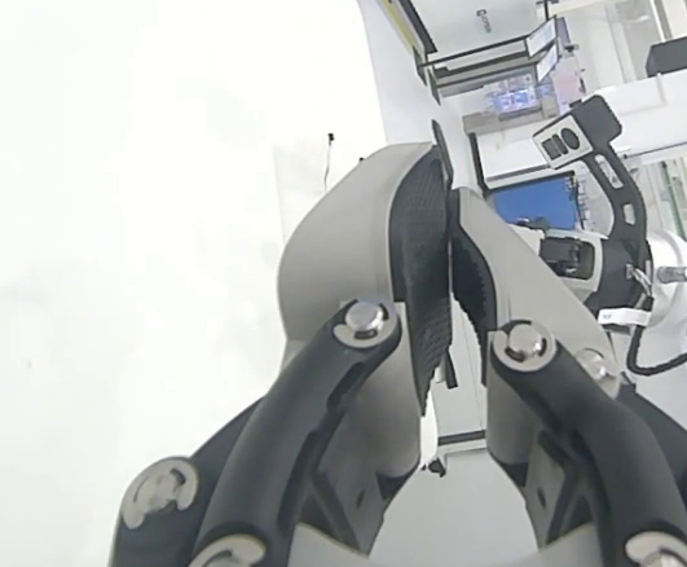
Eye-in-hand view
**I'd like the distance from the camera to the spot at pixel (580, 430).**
3.1 inches

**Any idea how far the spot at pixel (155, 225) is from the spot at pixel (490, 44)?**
166.8 inches

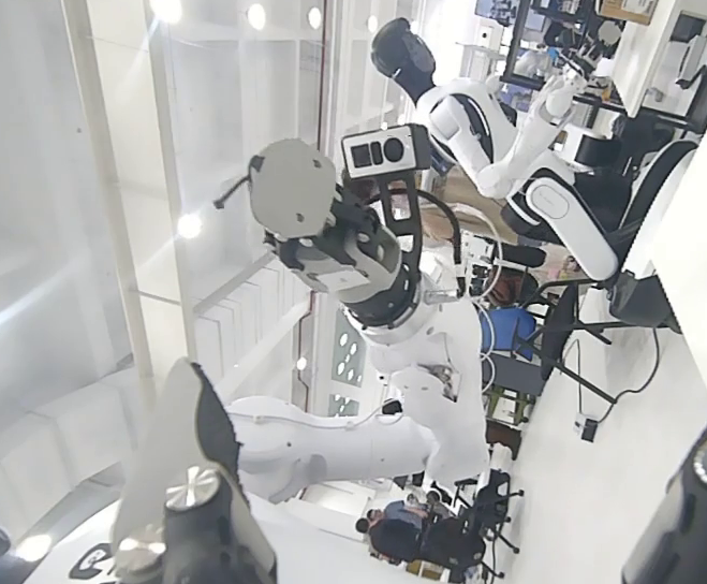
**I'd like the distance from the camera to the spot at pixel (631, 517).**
72.9 inches

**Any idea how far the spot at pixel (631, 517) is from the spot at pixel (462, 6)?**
211.2 inches

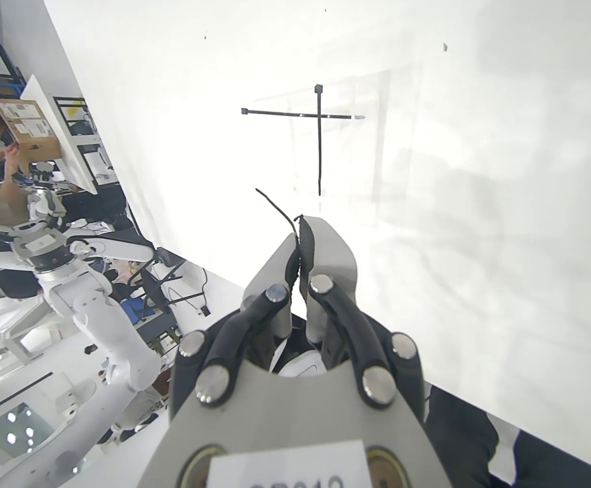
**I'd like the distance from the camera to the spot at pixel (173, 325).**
155.9 inches

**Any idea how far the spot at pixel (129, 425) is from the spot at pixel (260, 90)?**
225.6 inches

